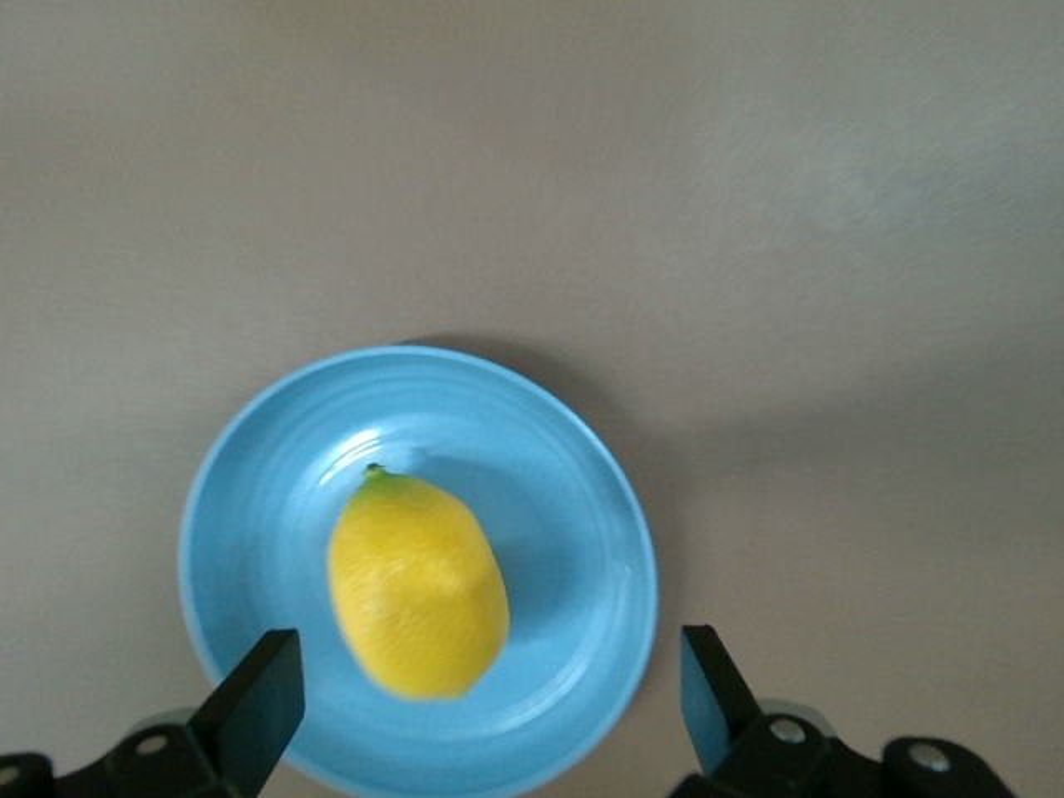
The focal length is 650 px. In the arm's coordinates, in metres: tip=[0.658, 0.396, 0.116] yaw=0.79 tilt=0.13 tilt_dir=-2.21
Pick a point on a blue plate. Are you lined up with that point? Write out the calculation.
Blue plate: at (564, 481)
Going straight down, the gripper lands at: (540, 508)
Offset right in the picture: about 0.011 m
Offset up in the picture: about 0.013 m
Picture right, in the arm's axes = (cos(yaw), sin(yaw)) = (cos(0.79), sin(0.79)) = (0.704, 0.710)
Picture up, in the arm's axes = (-sin(yaw), cos(yaw)) = (-0.710, 0.704)
Move = offset right * picture right + offset up * picture up = 0.011 * (0.704, 0.710) + 0.013 * (-0.710, 0.704) = (-0.001, 0.017) m
Target = tip + move = (0.658, 0.396) + (-0.001, 0.017) = (0.657, 0.413) m
Distance to move = sqrt((-0.001)^2 + 0.017^2) = 0.017 m
Lined up (within 0.02 m)? 0.017 < 0.02, so yes
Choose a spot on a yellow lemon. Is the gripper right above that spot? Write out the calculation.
Yellow lemon: at (416, 581)
Going straight down, the gripper lands at: (540, 508)
Offset right in the picture: about -0.038 m
Offset up in the picture: about -0.010 m
Picture right, in the arm's axes = (cos(yaw), sin(yaw)) = (cos(0.79), sin(0.79)) = (0.704, 0.710)
Picture up, in the arm's axes = (-sin(yaw), cos(yaw)) = (-0.710, 0.704)
Move = offset right * picture right + offset up * picture up = -0.038 * (0.704, 0.710) + (-0.010) * (-0.710, 0.704) = (-0.020, -0.034) m
Target = tip + move = (0.658, 0.396) + (-0.020, -0.034) = (0.638, 0.362) m
Distance to move = sqrt((-0.020)^2 + (-0.034)^2) = 0.039 m
Lined up (within 0.02 m)? 0.039 >= 0.02, so no
